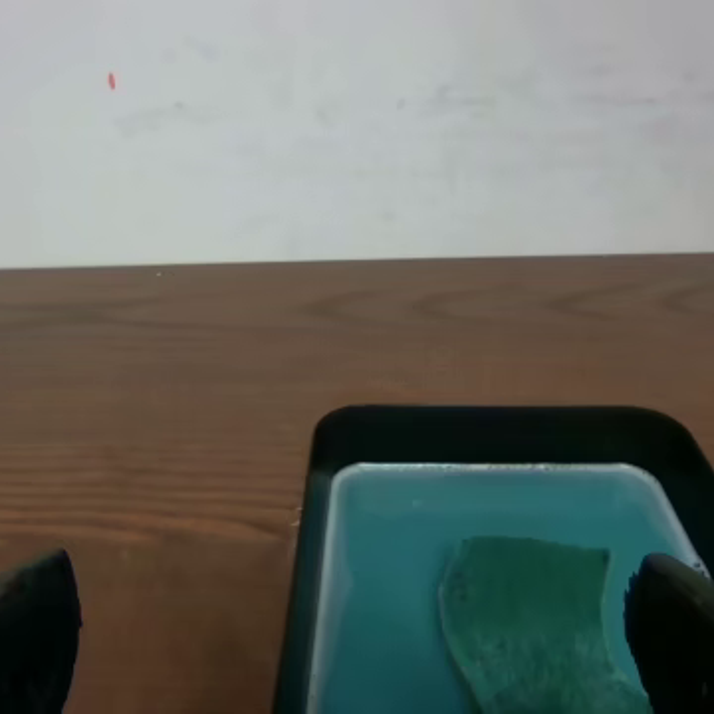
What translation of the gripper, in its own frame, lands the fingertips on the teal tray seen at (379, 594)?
Right by 1.1 cm, down by 14.5 cm, forward by 13.7 cm.
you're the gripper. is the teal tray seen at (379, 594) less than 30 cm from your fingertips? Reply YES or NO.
YES.
